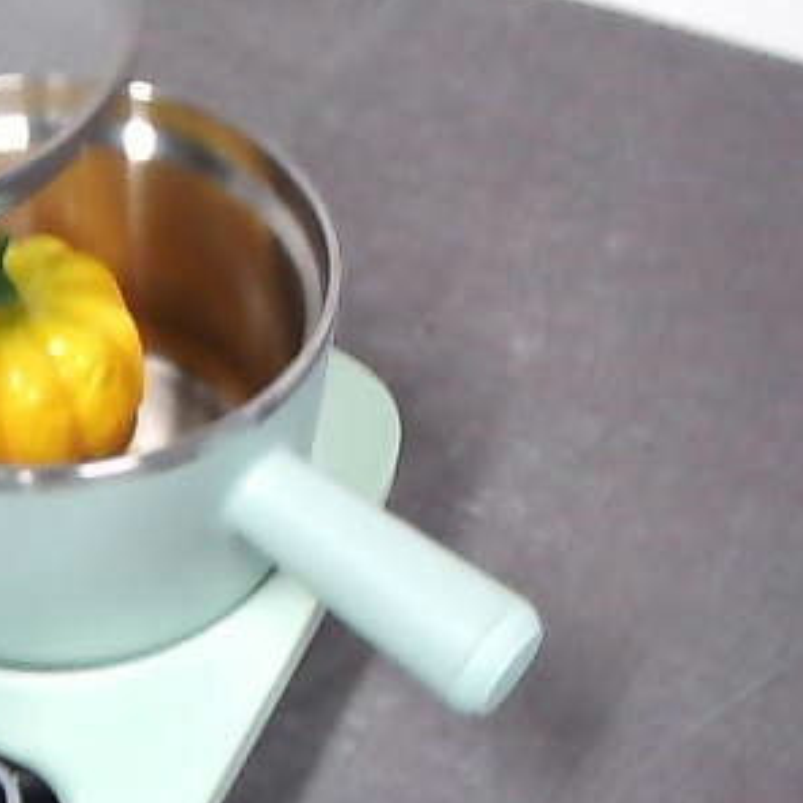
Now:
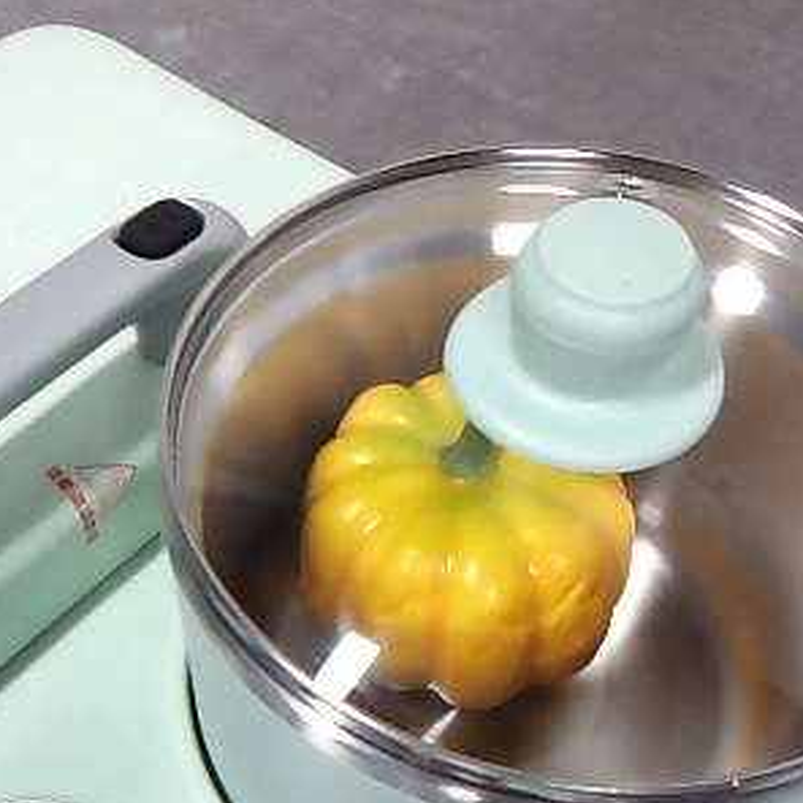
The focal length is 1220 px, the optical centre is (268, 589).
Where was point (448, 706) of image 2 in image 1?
hidden
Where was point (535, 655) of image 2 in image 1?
[81, 436]
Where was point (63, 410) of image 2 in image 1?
out of view
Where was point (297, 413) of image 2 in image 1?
out of view
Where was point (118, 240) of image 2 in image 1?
out of view
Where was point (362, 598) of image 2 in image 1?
out of view
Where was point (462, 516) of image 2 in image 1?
out of view
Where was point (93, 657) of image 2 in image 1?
out of view
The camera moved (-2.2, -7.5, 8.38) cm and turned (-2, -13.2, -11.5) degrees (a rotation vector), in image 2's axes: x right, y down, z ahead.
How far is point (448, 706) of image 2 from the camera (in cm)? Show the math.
In image 1: hidden, so can't triangulate
Estimated depth: about 29.3 cm
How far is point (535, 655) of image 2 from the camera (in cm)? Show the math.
In image 1: (81, 436)
Lens distortion: small
Without the rotation = (81, 436) rotated by (2, 13.2, 11.5) degrees = (400, 388)
Disparity in y = 388 - 655 = -267 px
Pixels from centre = 388 - 589 = -201 px
Depth = (focal length * move down - pixels from centre * move ahead) / disparity = (1220 * (-7.5) - (-201) * 8.38) / (-267) = (-9150 - (-1684.38)) / (-267) = -7465.62 / (-267) = 28.0 cm
